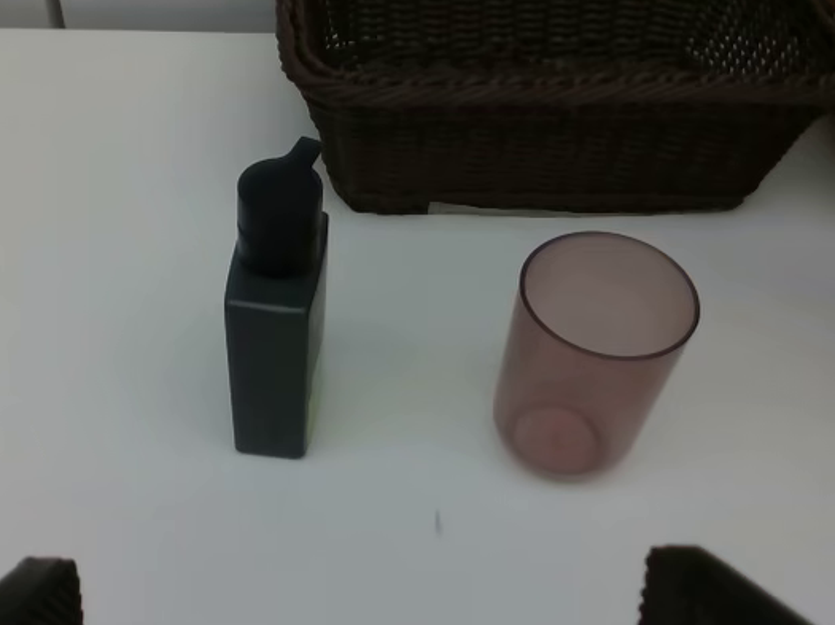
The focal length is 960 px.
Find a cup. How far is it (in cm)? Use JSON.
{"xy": [595, 357], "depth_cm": 35.9}
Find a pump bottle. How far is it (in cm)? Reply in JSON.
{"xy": [275, 334], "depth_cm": 37.2}
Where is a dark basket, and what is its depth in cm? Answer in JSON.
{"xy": [549, 112], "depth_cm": 47.7}
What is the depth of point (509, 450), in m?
0.446
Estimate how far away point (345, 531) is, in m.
0.418
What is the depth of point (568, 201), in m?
0.540
